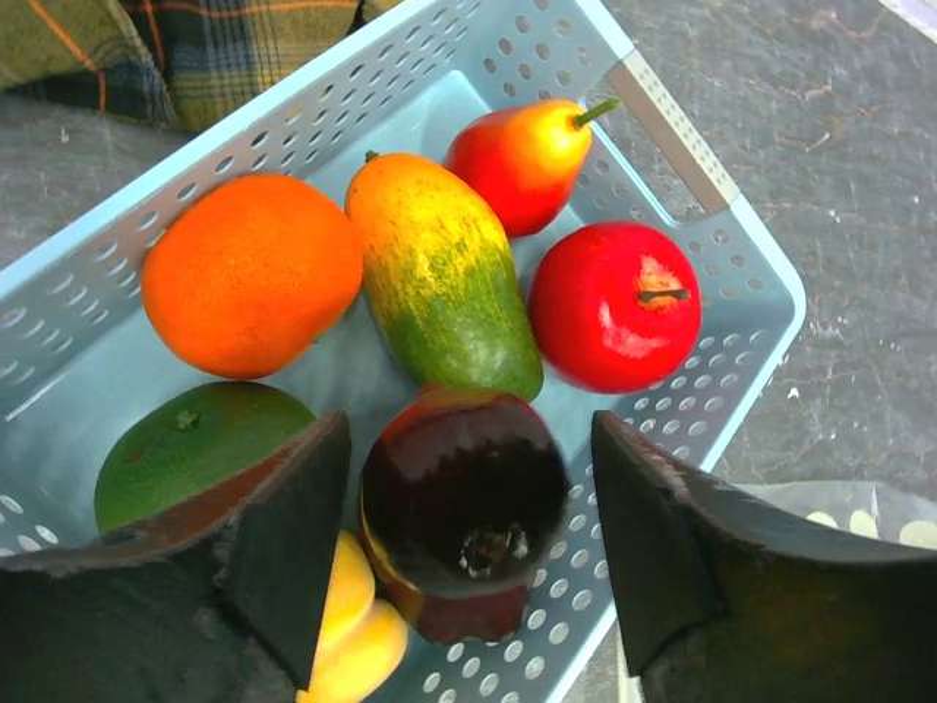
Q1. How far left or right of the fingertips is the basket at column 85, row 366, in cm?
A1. Something like 14.8 cm to the left.

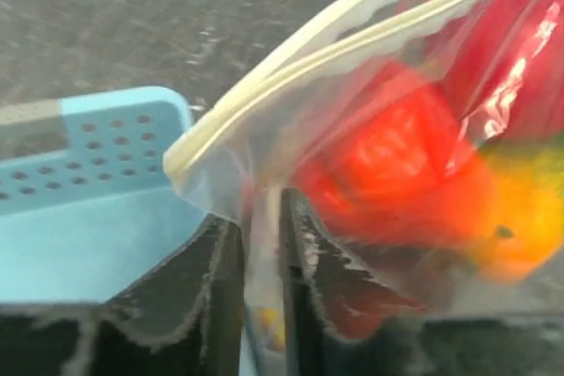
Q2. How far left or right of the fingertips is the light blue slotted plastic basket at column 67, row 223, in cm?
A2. Something like 11.8 cm to the left.

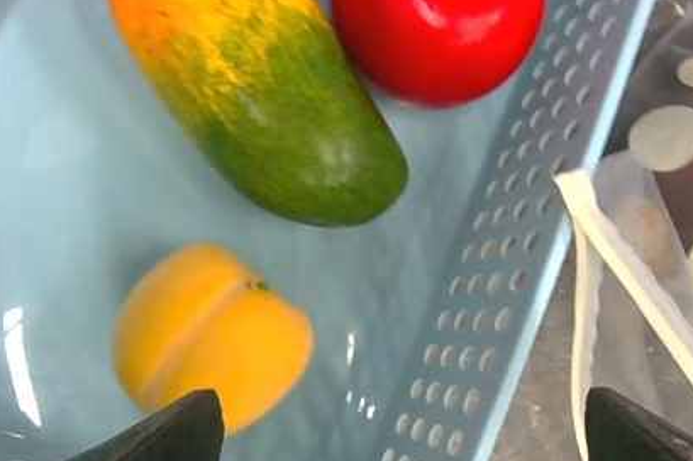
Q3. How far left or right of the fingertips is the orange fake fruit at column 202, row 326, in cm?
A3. Something like 6.1 cm to the left.

